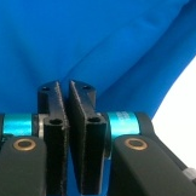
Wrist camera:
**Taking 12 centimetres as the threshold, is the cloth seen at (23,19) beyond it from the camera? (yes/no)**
yes

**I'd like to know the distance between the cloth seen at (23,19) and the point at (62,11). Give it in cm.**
2.8 centimetres

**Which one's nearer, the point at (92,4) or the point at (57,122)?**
the point at (57,122)

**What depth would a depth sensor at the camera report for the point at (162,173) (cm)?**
6.6 centimetres

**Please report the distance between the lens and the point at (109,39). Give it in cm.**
18.0 centimetres

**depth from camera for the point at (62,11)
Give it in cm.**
18.3 centimetres

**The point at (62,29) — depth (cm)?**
17.9 centimetres

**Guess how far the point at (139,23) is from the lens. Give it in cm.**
18.6 centimetres

